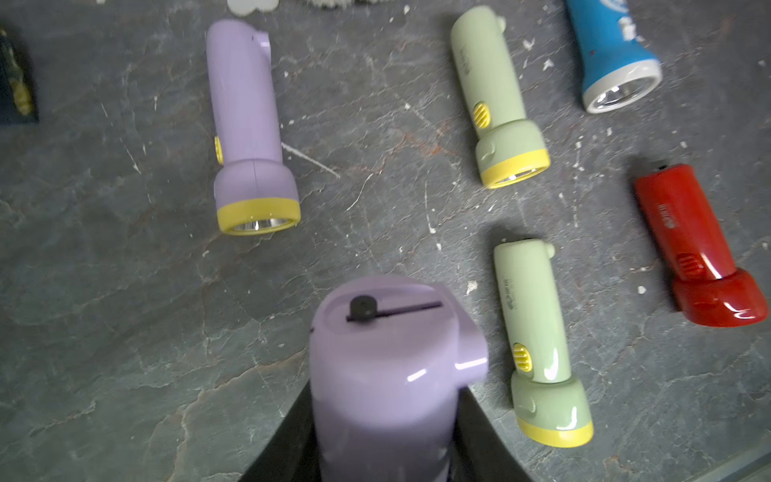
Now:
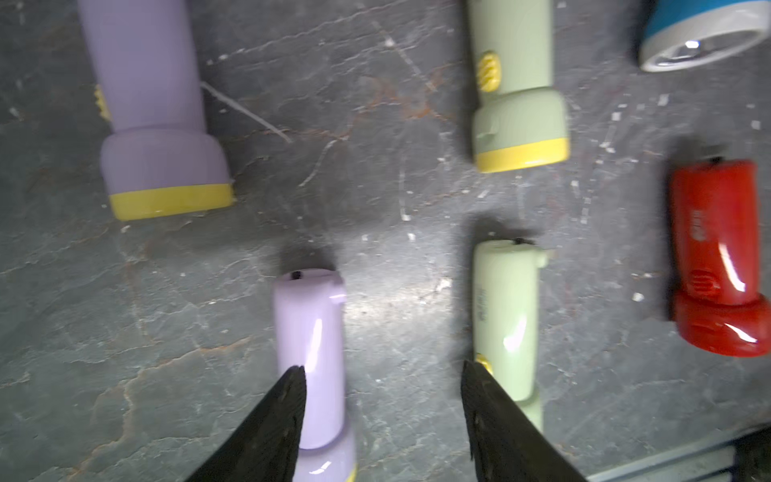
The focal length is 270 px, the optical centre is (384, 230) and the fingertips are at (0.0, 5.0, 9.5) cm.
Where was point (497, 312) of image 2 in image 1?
[524, 297]
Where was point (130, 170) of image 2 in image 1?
[238, 188]
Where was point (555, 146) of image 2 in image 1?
[540, 154]
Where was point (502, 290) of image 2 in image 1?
[524, 275]
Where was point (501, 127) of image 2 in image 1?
[497, 147]
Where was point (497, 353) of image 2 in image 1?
[533, 338]
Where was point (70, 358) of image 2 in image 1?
[137, 383]
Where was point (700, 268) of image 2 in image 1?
[682, 252]
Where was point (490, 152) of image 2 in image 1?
[492, 166]
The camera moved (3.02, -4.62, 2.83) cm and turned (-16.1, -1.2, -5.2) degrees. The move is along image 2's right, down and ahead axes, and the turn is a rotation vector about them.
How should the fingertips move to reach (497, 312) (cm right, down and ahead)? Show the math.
Same point in image 1: (524, 297)
Lens distortion: small
Corrected for the turn = (524, 297) rotated by (16.1, 1.2, 5.2) degrees = (523, 232)
Parallax in y = 232 - 312 = -80 px
Pixels from centre = 232 - 230 = 2 px
Depth = (focal length * move down - pixels from centre * move ahead) / parallax = (270 * (-4.62) - 2 * 2.83) / (-80) = (-1247.4 - 5.66) / (-80) = -1253.06 / (-80) = 15.7 cm
Right of the camera ≈ 6.6 cm
Down from the camera ≈ 4.5 cm
Offset = (right, down, depth) - fingertips = (6.6, 4.5, 15.7) - (0.0, 5.0, 9.5) = (6.6, -0.5, 6.2) cm
If I closed now, would that point be between the fingertips? no
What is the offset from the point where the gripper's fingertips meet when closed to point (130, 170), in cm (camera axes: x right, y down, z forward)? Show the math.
Same point in image 1: (238, 188)
Lens distortion: small
Corrected for the turn = (238, 188) rotated by (16.1, 1.2, 5.2) degrees = (240, 91)
Parallax in x = 240 - 130 = 110 px
Pixels from centre = 240 - 384 = -144 px
Depth = (focal length * move right - pixels from centre * move ahead) / parallax = (270 * 3.02 - (-144) * 2.83) / 110 = (815.4 - (-407.52)) / 110 = 1222.92 / 110 = 11.1 cm
Right of the camera ≈ -10.5 cm
Down from the camera ≈ -2.3 cm
Offset = (right, down, depth) - fingertips = (-10.5, -2.3, 11.1) - (0.0, 5.0, 9.5) = (-10.5, -7.3, 1.6) cm
If I closed now, would that point be between the fingertips? no
